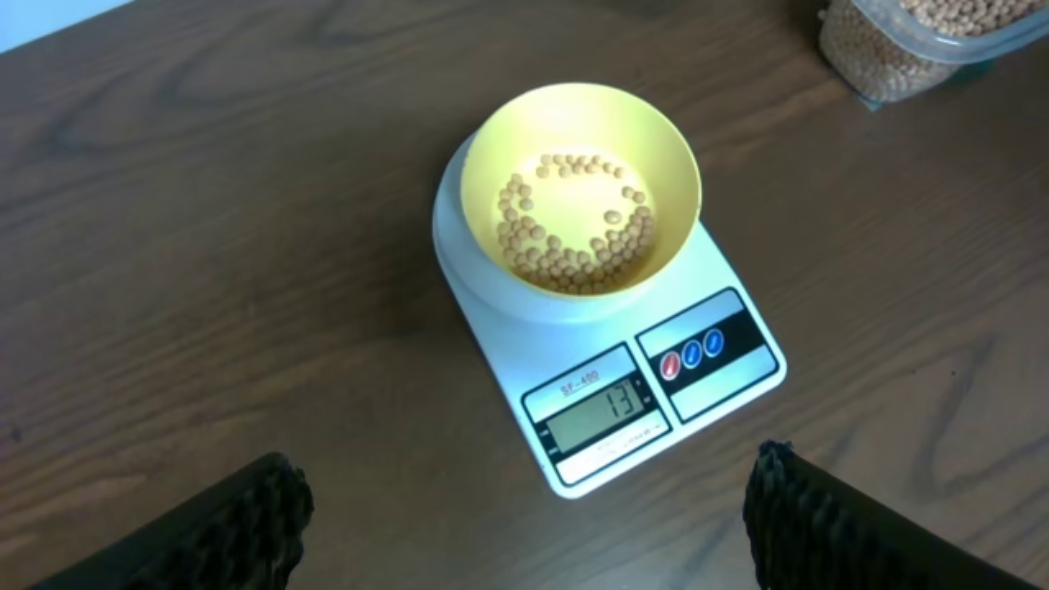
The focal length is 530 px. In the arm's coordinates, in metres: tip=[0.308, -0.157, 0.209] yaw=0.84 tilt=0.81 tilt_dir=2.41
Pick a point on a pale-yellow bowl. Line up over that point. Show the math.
Pale-yellow bowl: pixel (584, 120)
Going straight down, the gripper lands at: (526, 491)
Gap right in the picture ≈ 0.030 m
Gap up in the picture ≈ 0.193 m
Picture right, in the arm's axes = (cos(yaw), sin(yaw)) = (cos(0.84), sin(0.84)) = (0.667, 0.745)
Picture up, in the arm's axes = (-sin(yaw), cos(yaw)) = (-0.745, 0.667)
Move = gap right × picture right + gap up × picture up = 0.030 × (0.667, 0.745) + 0.193 × (-0.745, 0.667) = (-0.124, 0.151) m
New position = tip + move = (0.308, -0.157) + (-0.124, 0.151) = (0.184, -0.006) m
Distance to move = √((-0.124)² + 0.151²) = 0.195 m
Lined up before the move (within 0.02 m)? 0.195 ≥ 0.02, so no
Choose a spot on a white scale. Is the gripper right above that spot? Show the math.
White scale: pixel (625, 369)
Going straight down, the gripper lands at: (526, 491)
Gap right in the picture ≈ 0.054 m
Gap up in the picture ≈ 0.064 m
Picture right, in the arm's axes = (cos(yaw), sin(yaw)) = (cos(0.84), sin(0.84)) = (0.667, 0.745)
Picture up, in the arm's axes = (-sin(yaw), cos(yaw)) = (-0.745, 0.667)
Move = gap right × picture right + gap up × picture up = 0.054 × (0.667, 0.745) + 0.064 × (-0.745, 0.667) = (-0.012, 0.083) m
New position = tip + move = (0.308, -0.157) + (-0.012, 0.083) = (0.296, -0.074) m
Distance to move = √((-0.012)² + 0.083²) = 0.084 m
Lined up (within 0.02 m)? 0.084 ≥ 0.02, so no
